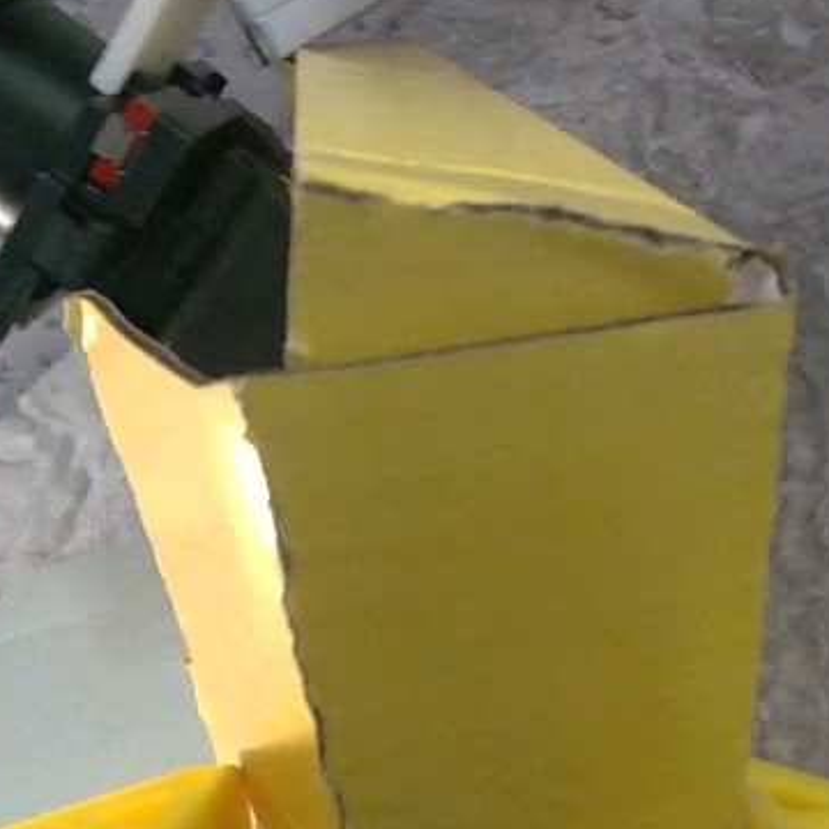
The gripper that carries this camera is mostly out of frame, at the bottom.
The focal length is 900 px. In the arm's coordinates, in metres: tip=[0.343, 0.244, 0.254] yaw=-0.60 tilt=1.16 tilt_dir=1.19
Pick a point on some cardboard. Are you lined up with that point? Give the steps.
Cardboard: at (464, 544)
Where the gripper would land, going straight down: (469, 804)
Error right in the picture ≈ 0.022 m
Error up in the picture ≈ 0.001 m
Picture right, in the arm's axes = (cos(yaw), sin(yaw)) = (cos(-0.60), sin(-0.60)) = (0.825, -0.565)
Picture up, in the arm's axes = (-sin(yaw), cos(yaw)) = (0.565, 0.825)
Move = error right · picture right + error up · picture up = 0.022 · (0.825, -0.565) + 0.001 · (0.565, 0.825) = (0.019, -0.012) m
Goal = tip + move = (0.343, 0.244) + (0.019, -0.012) = (0.362, 0.232) m
Distance to move = √(0.019² + (-0.012)²) = 0.022 m
Lined up (within 0.02 m)? 0.022 ≥ 0.02, so no
